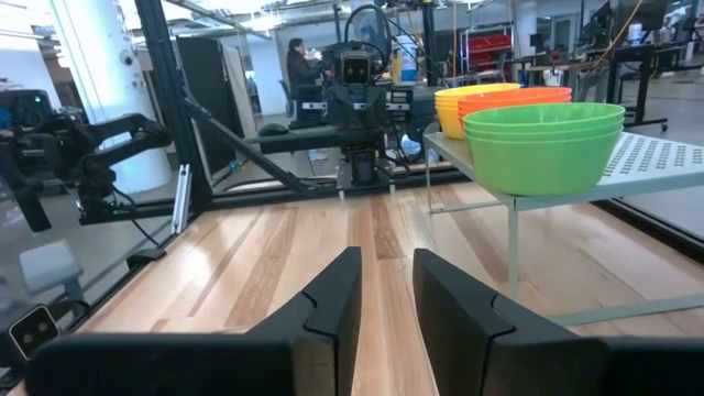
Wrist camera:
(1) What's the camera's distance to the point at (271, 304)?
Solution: 42.6 cm or so.
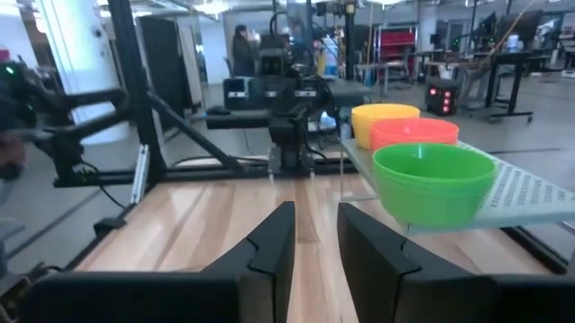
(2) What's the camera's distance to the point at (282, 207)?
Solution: 10.1 cm or so.
